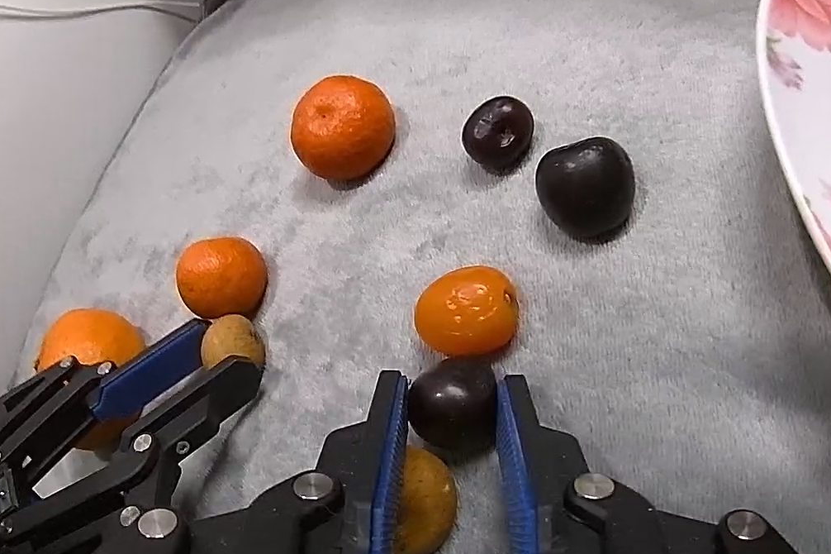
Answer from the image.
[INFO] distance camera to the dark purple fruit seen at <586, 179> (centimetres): 12.4
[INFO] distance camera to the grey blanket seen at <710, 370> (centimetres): 10.4
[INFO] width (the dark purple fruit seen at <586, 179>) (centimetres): 2.6
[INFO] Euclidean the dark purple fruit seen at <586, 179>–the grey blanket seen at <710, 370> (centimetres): 5.6
